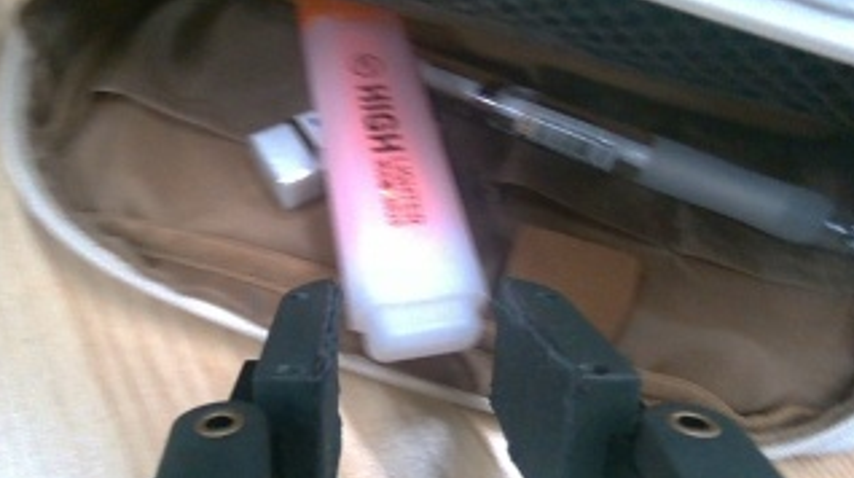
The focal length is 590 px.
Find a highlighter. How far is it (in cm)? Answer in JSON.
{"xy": [412, 280], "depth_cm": 9.7}
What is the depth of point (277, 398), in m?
0.071
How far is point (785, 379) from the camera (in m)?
0.128
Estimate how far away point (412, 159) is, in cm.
11.6
